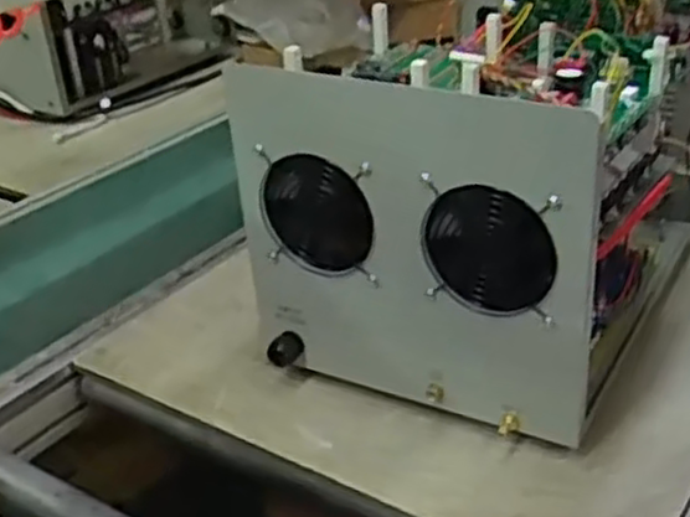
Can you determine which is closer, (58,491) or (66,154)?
(58,491)

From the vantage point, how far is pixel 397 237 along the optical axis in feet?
2.445

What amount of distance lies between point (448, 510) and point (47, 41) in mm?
1078

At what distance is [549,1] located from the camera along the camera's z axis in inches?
40.76

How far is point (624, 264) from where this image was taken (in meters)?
0.865

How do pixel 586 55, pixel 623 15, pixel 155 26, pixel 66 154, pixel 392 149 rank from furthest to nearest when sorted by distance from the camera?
pixel 155 26 > pixel 66 154 > pixel 623 15 > pixel 586 55 > pixel 392 149

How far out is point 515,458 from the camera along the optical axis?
30.33 inches

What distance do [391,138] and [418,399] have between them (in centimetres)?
25.2

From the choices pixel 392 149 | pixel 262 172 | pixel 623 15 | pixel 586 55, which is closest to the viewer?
pixel 392 149

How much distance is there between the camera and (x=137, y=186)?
1.336 meters

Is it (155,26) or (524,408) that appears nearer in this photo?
(524,408)

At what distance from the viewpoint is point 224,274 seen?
3.525 feet

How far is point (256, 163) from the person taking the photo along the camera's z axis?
30.80 inches

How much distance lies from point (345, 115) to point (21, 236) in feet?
2.105

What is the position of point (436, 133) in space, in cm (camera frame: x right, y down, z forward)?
(6.7, -9.2, 66.7)

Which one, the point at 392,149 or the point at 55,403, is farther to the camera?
the point at 55,403

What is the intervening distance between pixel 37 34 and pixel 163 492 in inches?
29.88

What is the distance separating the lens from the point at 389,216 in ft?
2.426

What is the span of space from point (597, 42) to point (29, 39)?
977mm

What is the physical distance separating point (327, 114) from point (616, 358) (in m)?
0.370

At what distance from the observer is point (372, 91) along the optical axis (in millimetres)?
683

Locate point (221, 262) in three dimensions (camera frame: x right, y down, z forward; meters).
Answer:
(-0.145, 0.005, 1.087)

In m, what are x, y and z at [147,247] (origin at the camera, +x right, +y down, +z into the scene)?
(-0.237, -0.013, 1.114)
